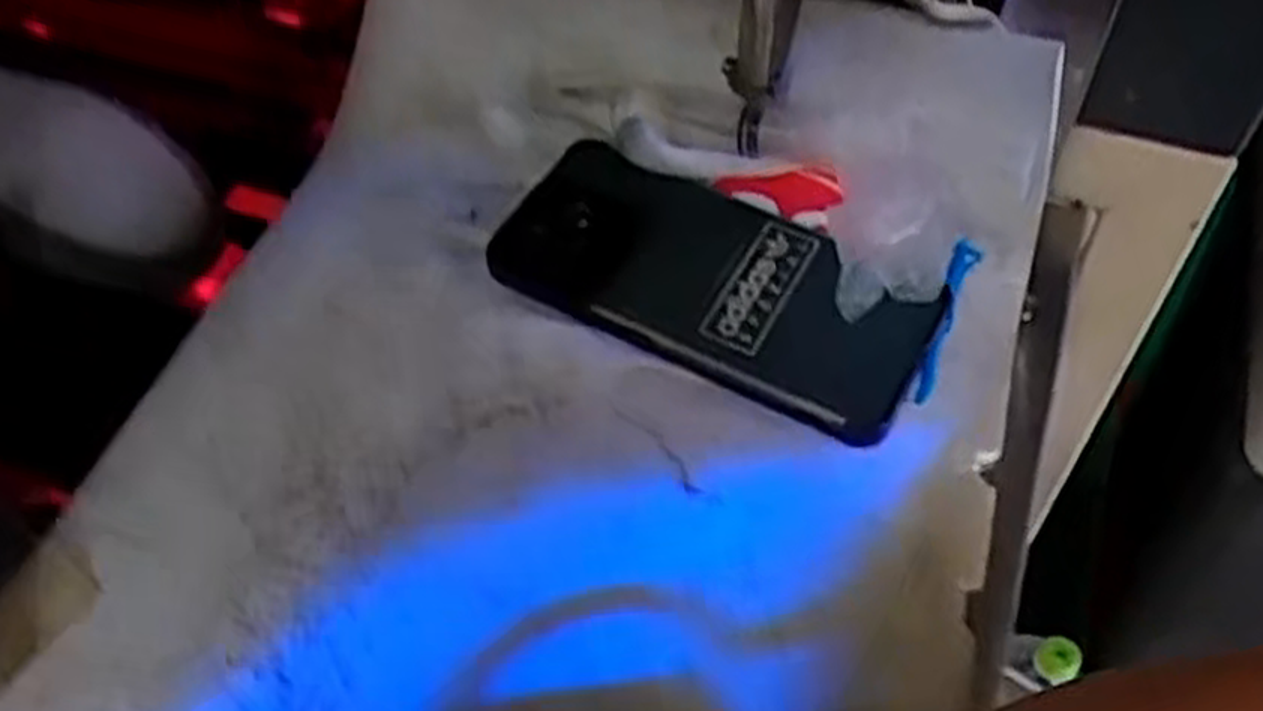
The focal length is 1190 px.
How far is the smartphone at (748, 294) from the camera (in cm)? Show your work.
Edge pixels: (527, 198), (916, 376)
Actual span parallel to the image plane: about 16.3 cm
Apparent span = sqrt((916 - 527)^2 + (376 - 198)^2) = 428 px
Distance = focal length * actual span / apparent span = 1190 * 16.3 / 428 = 45.3 cm
